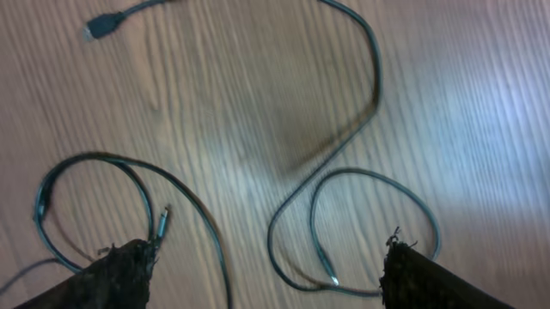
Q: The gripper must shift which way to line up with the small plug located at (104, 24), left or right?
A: To center on the small plug located at (104, 24), the arm must translate left.
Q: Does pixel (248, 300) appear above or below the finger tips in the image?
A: In the image, pixel (248, 300) is below the finger tips.
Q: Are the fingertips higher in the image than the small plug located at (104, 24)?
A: No.
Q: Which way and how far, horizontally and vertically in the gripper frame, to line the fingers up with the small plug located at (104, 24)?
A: The sideways and vertical offset from the gripper's axis to the small plug located at (104, 24) is 0.17 metres to the left and 0.07 metres up.
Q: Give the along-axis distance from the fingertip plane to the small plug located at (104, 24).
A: Along the gripper's pointing direction, the small plug located at (104, 24) lies ahead of the fingertips by 0.23 metres.
